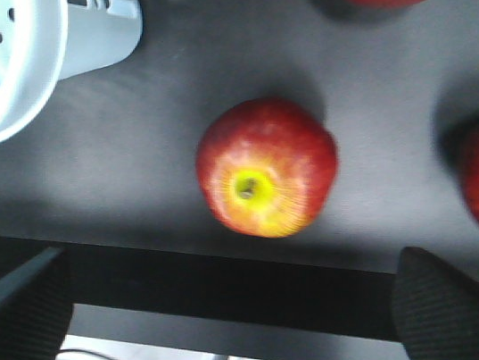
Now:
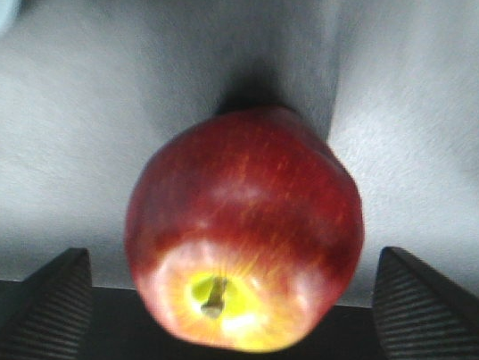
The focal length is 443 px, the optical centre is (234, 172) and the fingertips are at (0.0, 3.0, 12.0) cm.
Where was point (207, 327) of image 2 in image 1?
[242, 211]
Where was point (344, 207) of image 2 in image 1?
[324, 136]
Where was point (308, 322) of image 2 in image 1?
[302, 201]
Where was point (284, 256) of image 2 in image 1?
[287, 154]
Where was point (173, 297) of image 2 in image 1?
[224, 188]
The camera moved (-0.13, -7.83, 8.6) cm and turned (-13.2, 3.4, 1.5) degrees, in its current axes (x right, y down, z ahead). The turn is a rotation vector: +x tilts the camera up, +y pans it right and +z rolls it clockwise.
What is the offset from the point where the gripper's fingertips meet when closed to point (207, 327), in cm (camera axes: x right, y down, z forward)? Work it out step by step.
In image 1: (242, 211)
Lens distortion: small
With the camera's turn undone = (242, 211) rotated by (13.2, -3.4, -1.5) degrees = (215, 109)
Parallax in y = 109 - 327 = -218 px
Pixels from centre = 109 - 172 = -63 px
Depth = (focal length * move down - pixels from centre * move ahead) / parallax = (443 * (-7.83) - (-63) * 8.6) / (-218) = (-3468.69 - (-541.8)) / (-218) = -2926.89 / (-218) = 13.4 cm
Right of the camera = (x - centre x) * depth / focal length = (207 - 234) * 13.4 / 443 = -0.8 cm
Down from the camera = (y - centre y) * depth / focal length = (327 - 172) * 13.4 / 443 = 4.7 cm
Offset = (right, down, depth) - fingertips = (-0.8, 4.7, 13.4) - (0.0, 3.0, 12.0) = (-0.8, 1.7, 1.4) cm
Is that point where the fingertips would close? no
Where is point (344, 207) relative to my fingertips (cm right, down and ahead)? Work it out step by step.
In image 1: (324, 136)
Lens distortion: small
With the camera's turn undone = (324, 136) rotated by (13.2, -3.4, -1.5) degrees = (298, 28)
Parallax in y = 28 - 207 = -179 px
Pixels from centre = 28 - 172 = -144 px
Depth = (focal length * move down - pixels from centre * move ahead) / parallax = (443 * (-7.83) - (-144) * 8.6) / (-179) = (-3468.69 - (-1238.4)) / (-179) = -2230.29 / (-179) = 12.5 cm
Right of the camera = (x - centre x) * depth / focal length = (344 - 234) * 12.5 / 443 = 3.1 cm
Down from the camera = (y - centre y) * depth / focal length = (207 - 172) * 12.5 / 443 = 1.0 cm
Offset = (right, down, depth) - fingertips = (3.1, 1.0, 12.5) - (0.0, 3.0, 12.0) = (3.1, -2.0, 0.5) cm
Is that point where the fingertips would close? no
